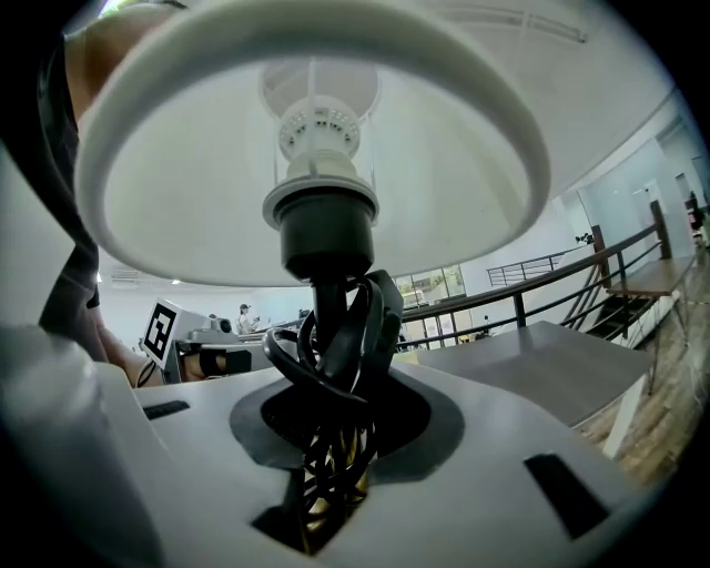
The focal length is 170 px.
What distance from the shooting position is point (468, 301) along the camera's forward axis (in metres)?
1.029

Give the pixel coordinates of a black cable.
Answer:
(361,334)
